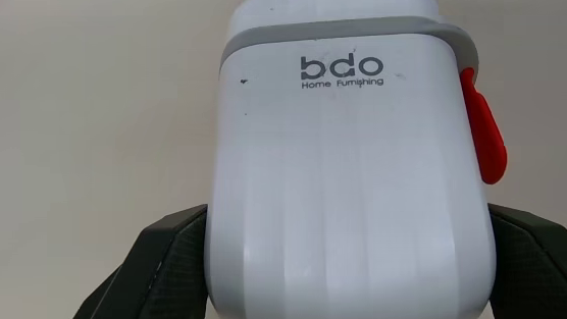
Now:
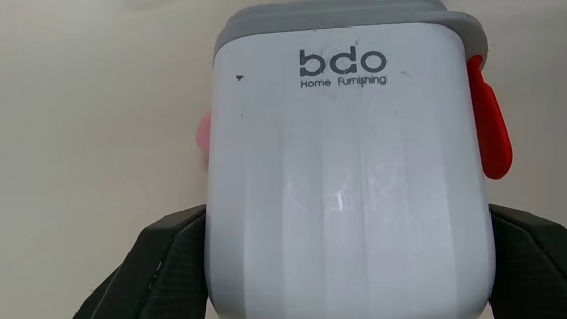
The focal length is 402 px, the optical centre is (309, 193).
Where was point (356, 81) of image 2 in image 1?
moved
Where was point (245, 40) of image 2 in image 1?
moved
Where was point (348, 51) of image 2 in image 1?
moved
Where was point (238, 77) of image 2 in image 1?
moved
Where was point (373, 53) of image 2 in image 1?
moved
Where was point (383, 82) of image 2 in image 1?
moved
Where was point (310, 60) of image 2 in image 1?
moved
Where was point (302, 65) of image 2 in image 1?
moved
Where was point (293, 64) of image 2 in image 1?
moved
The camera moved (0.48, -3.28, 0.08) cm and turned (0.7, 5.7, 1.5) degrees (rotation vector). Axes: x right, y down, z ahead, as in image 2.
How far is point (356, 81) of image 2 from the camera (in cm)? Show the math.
Match in image 1: it moved, so can't triangulate
Depth ≈ 8.6 cm
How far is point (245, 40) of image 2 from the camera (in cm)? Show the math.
Match in image 1: it moved, so can't triangulate
Depth ≈ 9.4 cm
